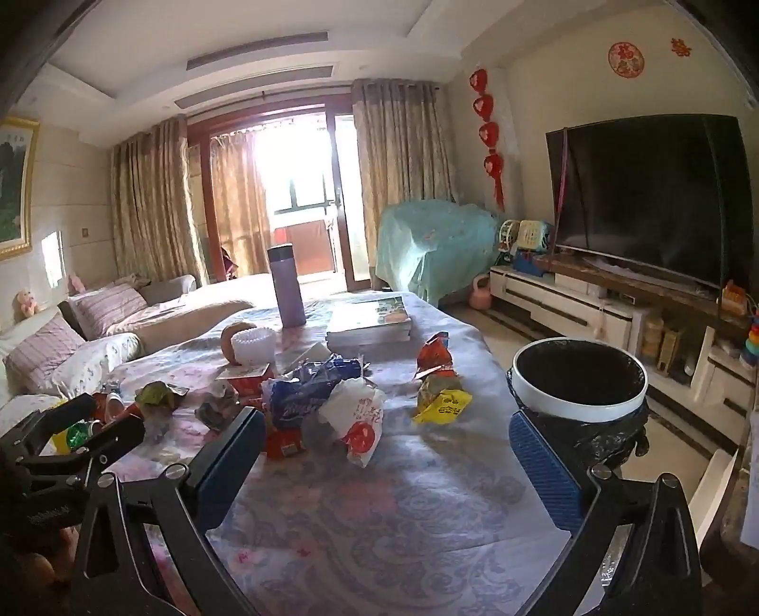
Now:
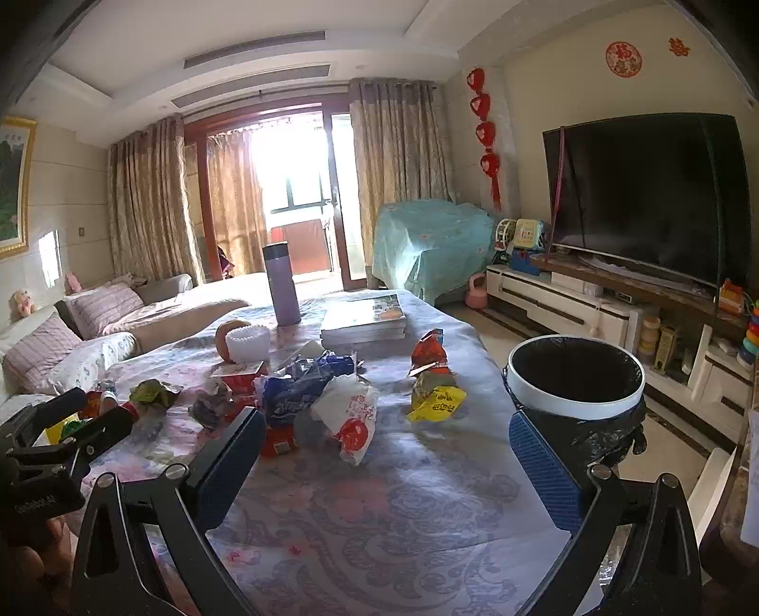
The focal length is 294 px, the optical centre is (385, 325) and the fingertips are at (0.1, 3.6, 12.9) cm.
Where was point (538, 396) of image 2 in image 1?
[543, 399]
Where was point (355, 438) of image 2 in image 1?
[362, 441]
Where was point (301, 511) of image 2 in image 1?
[310, 512]
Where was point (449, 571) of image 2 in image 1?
[456, 571]
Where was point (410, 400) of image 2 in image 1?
[416, 402]
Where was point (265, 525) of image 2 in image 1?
[273, 526]
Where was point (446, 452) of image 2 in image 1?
[452, 454]
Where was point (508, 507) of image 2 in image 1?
[513, 508]
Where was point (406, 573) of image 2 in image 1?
[413, 573]
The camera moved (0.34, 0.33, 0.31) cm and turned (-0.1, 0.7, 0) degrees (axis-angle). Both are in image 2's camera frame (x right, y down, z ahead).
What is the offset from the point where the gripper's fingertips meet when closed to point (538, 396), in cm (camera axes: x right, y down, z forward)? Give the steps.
Match in image 1: (543, 399)
Lens distortion: too large to triangulate
Depth by eye ≈ 25.7 cm
Right of the camera ≈ 15.1 cm
Down from the camera ≈ 7.0 cm
Offset = (right, down, depth) − fingertips = (15.1, 7.0, 25.7) − (0.1, 3.6, 12.9) = (15.0, 3.4, 12.8) cm
Between the fingers? no
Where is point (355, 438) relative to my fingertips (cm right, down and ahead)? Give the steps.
Match in image 1: (362, 441)
Lens distortion: small
Without the rotation = (362, 441) rotated by (0.1, -0.7, 0) degrees = (358, 441)
Parallax in x = 358 − 355 = 3 px, too small to triangulate
Depth by eye ≈ 24.0 cm
Right of the camera ≈ -2.6 cm
Down from the camera ≈ 9.8 cm
Offset = (right, down, depth) − fingertips = (-2.6, 9.8, 24.0) − (0.1, 3.6, 12.9) = (-2.7, 6.2, 11.1) cm
Between the fingers? no
